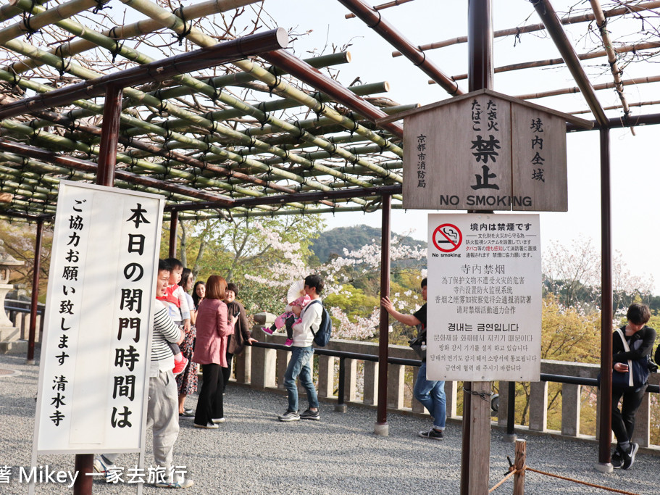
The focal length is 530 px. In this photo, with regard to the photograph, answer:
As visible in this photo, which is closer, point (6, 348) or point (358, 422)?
point (358, 422)

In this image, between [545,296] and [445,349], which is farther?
[545,296]

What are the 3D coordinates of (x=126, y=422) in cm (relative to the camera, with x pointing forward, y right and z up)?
(332, -126, -109)

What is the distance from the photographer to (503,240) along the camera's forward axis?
2.58 meters

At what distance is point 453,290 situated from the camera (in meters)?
2.56

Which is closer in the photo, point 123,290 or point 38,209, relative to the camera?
point 123,290

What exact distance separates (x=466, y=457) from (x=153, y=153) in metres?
4.57

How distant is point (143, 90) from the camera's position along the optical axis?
170 inches

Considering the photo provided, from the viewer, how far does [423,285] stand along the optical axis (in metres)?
5.63

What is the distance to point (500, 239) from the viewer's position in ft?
8.45

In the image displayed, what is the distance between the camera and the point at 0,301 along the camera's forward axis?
11.3 meters

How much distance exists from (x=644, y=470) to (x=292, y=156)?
15.5ft

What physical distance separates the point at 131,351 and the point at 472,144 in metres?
2.36

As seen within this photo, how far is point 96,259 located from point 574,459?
16.4 feet

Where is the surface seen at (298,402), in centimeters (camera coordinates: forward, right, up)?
(708, -42, -206)

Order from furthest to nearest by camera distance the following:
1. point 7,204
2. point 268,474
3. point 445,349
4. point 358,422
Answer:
point 7,204 > point 358,422 > point 268,474 > point 445,349

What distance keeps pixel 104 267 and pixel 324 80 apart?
5.91ft

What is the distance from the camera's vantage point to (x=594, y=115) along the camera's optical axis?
4583mm

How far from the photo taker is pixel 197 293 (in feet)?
24.5

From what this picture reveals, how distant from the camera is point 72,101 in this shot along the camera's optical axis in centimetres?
400

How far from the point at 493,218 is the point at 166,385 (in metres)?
2.87

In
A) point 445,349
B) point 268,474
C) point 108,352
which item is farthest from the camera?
point 268,474

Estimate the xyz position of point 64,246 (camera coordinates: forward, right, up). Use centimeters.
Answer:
(312, -154, 0)
